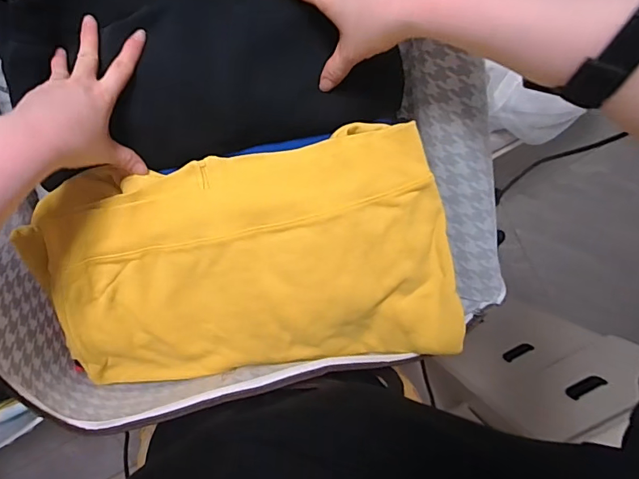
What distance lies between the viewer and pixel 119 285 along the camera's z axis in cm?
41.3

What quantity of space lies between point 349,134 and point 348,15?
0.099 metres

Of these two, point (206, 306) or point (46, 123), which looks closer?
point (46, 123)

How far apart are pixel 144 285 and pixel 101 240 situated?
0.209 ft

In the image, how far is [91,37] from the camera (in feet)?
1.276

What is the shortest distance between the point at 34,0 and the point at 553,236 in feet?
6.153

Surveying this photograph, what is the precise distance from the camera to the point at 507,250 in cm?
173.4

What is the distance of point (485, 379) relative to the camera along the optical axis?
1218 millimetres

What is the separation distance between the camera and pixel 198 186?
1.339ft

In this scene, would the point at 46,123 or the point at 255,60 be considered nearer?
the point at 46,123

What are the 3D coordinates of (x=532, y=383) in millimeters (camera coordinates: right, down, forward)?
(523, 364, 1180)

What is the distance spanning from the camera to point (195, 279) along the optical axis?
42.0 cm

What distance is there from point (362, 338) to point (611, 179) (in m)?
1.542

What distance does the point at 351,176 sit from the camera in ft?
1.298

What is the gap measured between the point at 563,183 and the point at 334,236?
1.637m

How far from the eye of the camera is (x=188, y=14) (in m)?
0.380

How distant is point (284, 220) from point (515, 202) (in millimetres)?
1397

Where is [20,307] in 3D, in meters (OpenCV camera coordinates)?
(-0.320, 0.073, 0.414)

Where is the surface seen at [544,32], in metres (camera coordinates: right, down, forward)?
(0.129, -0.122, 0.278)

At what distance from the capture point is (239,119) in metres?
0.425
